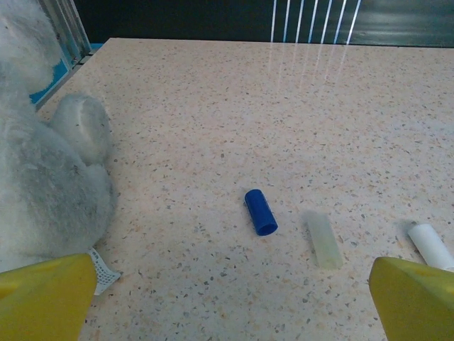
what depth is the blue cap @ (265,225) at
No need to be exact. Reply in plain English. Somewhere near 0.20 metres.
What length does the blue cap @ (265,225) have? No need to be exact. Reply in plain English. That's around 0.03 metres.
